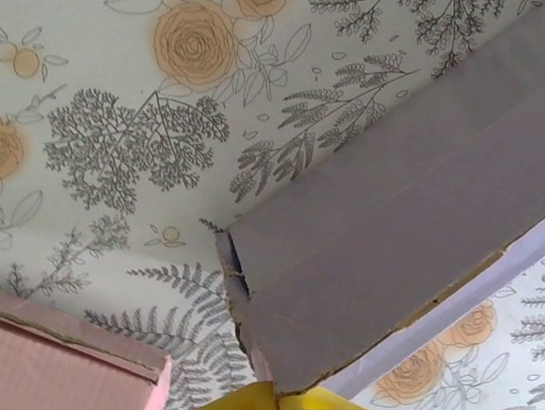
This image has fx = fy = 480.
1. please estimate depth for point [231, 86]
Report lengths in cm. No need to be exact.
roughly 23cm
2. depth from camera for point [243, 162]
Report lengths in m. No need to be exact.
roughly 0.23m
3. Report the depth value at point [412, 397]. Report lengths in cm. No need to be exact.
roughly 25cm
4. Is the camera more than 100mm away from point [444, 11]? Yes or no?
yes
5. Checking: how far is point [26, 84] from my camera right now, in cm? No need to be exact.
roughly 22cm
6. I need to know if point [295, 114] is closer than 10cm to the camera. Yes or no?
no
